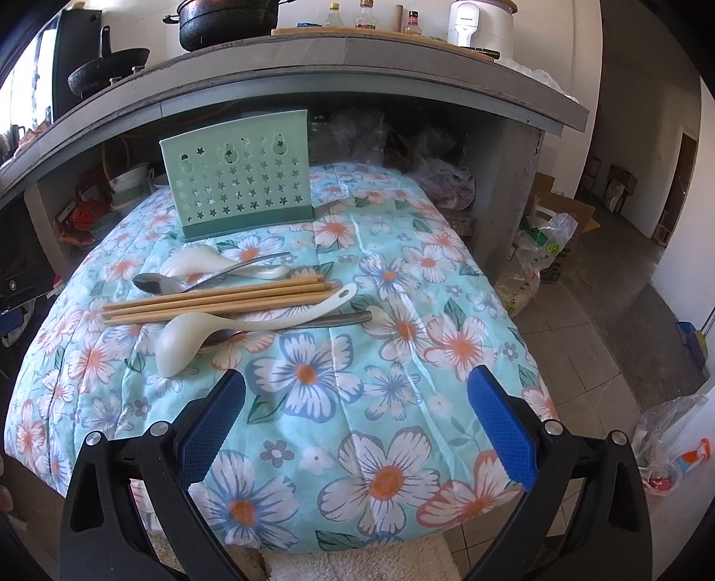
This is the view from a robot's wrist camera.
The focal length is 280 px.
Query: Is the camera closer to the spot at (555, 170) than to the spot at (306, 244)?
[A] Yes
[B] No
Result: [B] No
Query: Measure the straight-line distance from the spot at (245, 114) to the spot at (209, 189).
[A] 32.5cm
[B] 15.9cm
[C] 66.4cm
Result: [C] 66.4cm
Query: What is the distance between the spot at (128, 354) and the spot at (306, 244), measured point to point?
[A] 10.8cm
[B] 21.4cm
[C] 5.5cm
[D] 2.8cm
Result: [B] 21.4cm
